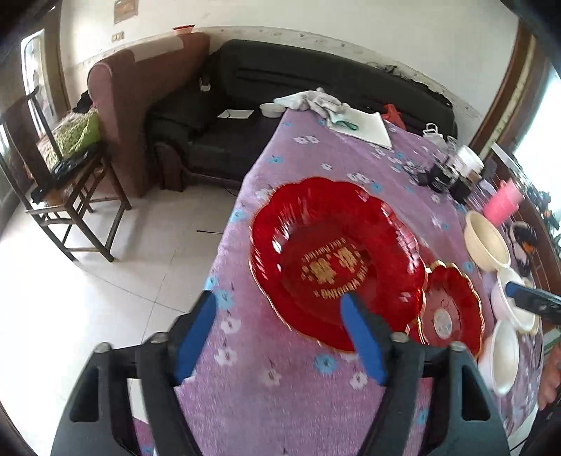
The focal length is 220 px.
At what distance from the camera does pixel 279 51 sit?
3.364 feet

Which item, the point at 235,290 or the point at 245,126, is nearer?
the point at 235,290

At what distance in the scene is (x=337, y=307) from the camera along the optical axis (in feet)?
0.712

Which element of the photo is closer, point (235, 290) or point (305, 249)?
point (235, 290)

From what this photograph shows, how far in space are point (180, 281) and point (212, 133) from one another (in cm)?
77.4

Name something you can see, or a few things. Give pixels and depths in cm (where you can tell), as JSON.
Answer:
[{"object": "brown armchair", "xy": [140, 91], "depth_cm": 73.3}, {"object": "pale tiled floor", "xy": [70, 298]}, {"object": "dark wooden chair", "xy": [69, 185]}, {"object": "crumpled white cloth", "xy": [313, 102], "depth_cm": 46.3}, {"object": "black sofa", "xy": [315, 81], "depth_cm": 111.9}, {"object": "white sheet", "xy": [364, 127], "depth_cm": 49.2}]

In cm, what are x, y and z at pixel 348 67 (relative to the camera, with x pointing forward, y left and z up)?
(103.7, -45.1, 110.4)

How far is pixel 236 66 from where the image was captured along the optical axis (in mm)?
1079

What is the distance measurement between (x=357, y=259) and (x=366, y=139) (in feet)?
1.162

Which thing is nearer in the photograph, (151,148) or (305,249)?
(305,249)

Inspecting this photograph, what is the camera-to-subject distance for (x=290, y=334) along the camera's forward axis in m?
0.191

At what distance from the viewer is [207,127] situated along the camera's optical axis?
3.355 ft

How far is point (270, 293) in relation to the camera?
0.170 metres

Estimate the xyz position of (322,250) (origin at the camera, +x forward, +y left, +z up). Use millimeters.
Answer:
(253, -51, -17)

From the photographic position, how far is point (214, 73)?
108.5 cm

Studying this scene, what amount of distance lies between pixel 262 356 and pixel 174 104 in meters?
1.265

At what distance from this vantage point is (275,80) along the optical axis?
1.135 m

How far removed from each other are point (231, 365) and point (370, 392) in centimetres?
14.5
